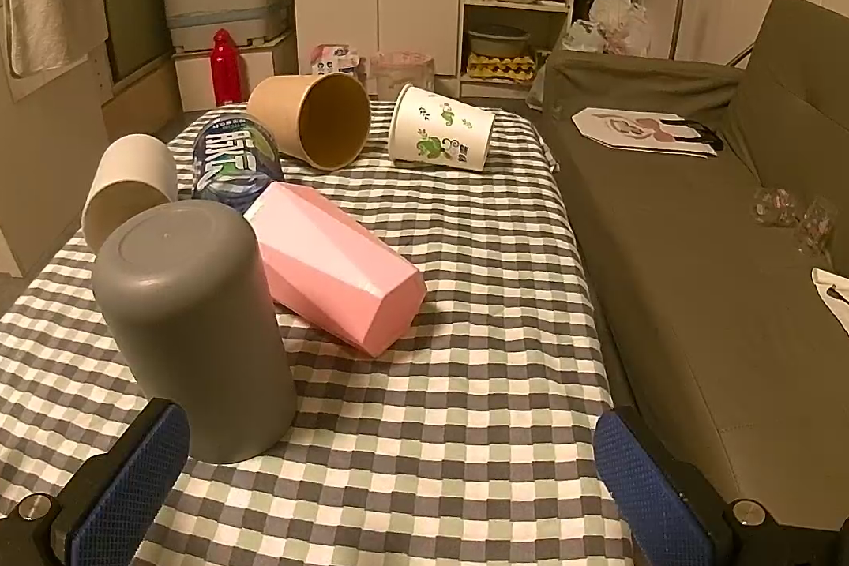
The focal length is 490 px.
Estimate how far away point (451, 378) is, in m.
0.241
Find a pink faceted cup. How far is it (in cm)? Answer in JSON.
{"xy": [338, 275], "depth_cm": 23.5}
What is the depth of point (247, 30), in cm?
181.4
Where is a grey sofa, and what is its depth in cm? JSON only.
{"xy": [789, 239], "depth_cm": 68.8}
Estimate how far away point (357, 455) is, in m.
0.208
